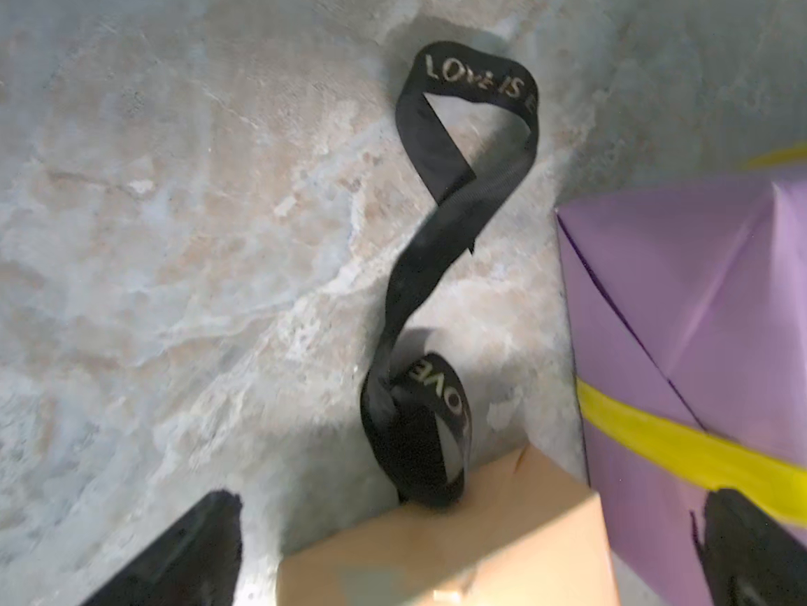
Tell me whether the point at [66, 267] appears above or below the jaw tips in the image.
In the image, the point at [66, 267] is above the jaw tips.
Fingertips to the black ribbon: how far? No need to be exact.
Straight-line range from the fingertips to the black ribbon: 123 mm.
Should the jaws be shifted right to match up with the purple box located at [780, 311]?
Yep
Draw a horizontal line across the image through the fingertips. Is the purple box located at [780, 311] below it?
Nope.
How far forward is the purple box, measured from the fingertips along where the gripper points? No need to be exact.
To be level with the purple box, the gripper must still advance 53 mm.
